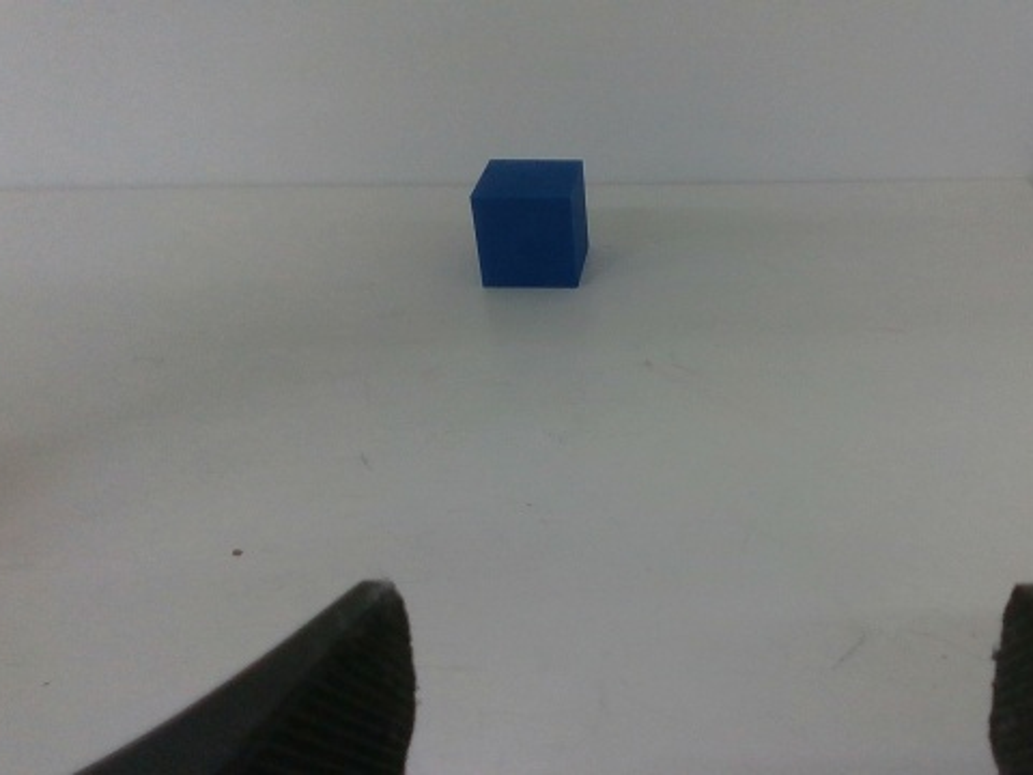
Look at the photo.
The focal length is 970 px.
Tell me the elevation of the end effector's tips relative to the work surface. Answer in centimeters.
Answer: 15.0
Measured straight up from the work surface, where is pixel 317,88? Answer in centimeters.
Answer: 5.9
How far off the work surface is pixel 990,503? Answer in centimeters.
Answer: 0.0
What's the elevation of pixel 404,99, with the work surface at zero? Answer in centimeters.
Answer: 5.2
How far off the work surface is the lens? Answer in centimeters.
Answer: 24.2
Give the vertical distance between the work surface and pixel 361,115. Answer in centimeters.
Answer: 4.2
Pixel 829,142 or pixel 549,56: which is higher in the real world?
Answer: pixel 549,56
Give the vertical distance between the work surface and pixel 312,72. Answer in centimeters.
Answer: 7.0
